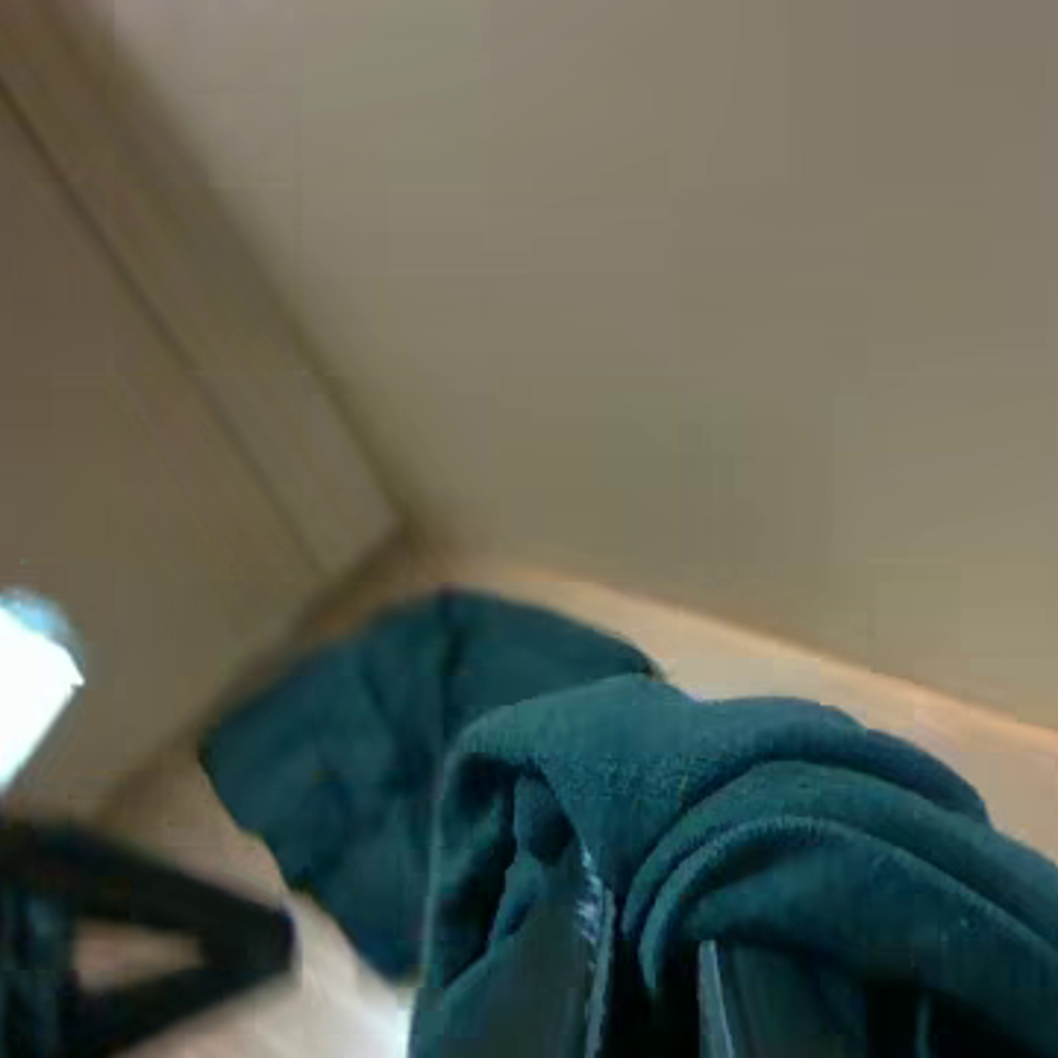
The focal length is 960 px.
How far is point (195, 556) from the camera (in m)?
0.948
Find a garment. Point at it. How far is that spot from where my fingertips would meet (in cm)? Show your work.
Where the fingertips would meet: pixel (667, 875), depth ≈ 9.5 cm
Garment: pixel (321, 759), depth ≈ 72.0 cm
Ahead = object depth - fingertip depth = 72.0 - 9.5 = 62.5 cm
Right of the fingertips ≈ -26.3 cm
Down from the fingertips ≈ 14.2 cm
Distance = √(ahead² + right² + down²) = √(62.5² + (-26.3)² + 14.2²) = 69.3 cm
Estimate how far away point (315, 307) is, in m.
0.894
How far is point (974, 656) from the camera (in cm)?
69.8
